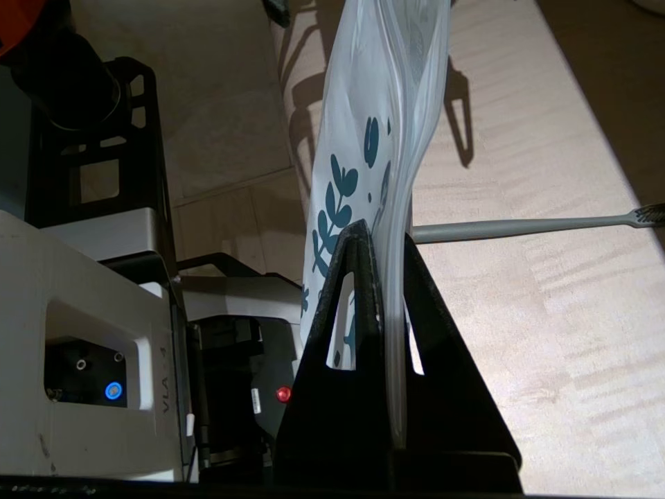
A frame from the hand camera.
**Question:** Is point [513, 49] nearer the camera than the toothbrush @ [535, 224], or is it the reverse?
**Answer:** toothbrush @ [535, 224]

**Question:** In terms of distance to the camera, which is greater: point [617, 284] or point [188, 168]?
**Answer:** point [188, 168]

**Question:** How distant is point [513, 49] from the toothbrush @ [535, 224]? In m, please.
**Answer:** 0.145

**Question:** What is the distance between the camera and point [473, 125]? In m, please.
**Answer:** 0.315

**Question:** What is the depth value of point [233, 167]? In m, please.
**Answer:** 1.226

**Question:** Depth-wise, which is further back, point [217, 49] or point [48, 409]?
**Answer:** point [217, 49]

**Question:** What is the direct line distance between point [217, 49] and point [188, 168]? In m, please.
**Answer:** 0.424

